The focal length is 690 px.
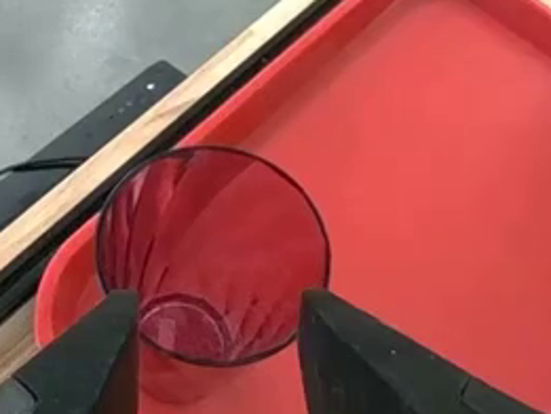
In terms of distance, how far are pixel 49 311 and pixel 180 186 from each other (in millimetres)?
135

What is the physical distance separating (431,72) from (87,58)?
116.3cm

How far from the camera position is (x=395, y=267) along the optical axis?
46.1 cm

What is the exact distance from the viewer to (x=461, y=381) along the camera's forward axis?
0.258 ft

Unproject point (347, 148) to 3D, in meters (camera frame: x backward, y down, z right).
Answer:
(-0.494, -0.041, 0.048)

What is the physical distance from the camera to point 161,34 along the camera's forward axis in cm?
160.4

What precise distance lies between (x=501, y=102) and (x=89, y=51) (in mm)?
1203

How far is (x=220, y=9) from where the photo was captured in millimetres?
1670

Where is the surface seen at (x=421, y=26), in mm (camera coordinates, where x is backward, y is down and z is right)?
(-558, -141, 111)

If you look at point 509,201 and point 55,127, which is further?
point 55,127

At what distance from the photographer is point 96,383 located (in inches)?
2.79

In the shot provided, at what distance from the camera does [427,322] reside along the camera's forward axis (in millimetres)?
448

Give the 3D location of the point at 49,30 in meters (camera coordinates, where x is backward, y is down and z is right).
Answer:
(-1.548, -0.417, -0.533)

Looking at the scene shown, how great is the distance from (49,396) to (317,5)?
50.4 centimetres

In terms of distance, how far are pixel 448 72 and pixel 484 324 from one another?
0.641 feet

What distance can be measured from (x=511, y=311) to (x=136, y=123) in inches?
10.77

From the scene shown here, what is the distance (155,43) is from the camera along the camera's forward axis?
1.588 metres

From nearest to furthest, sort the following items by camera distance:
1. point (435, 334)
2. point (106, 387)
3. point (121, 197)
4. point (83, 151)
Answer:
point (106, 387) → point (121, 197) → point (435, 334) → point (83, 151)

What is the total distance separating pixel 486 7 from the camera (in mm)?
578

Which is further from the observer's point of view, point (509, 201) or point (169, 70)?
point (169, 70)

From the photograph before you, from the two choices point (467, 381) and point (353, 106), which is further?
point (353, 106)

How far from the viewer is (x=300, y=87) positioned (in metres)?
0.508

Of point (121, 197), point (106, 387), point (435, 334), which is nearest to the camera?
point (106, 387)
